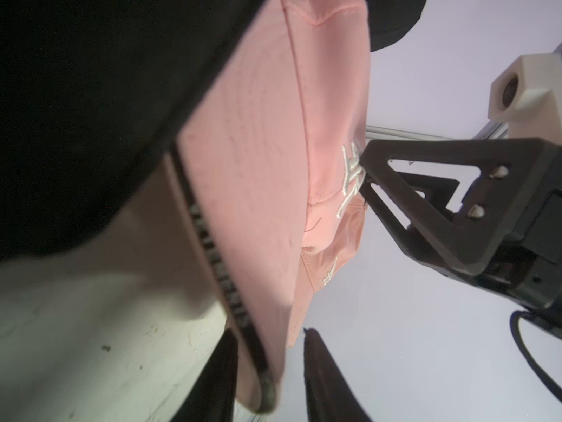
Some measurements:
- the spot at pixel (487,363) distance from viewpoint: 56.5 cm
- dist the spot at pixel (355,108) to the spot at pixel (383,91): 60.6 cm
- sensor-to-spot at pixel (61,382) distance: 6.8 cm
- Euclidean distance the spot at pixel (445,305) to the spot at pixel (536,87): 60.9 cm
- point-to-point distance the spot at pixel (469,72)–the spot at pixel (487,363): 62.0 cm
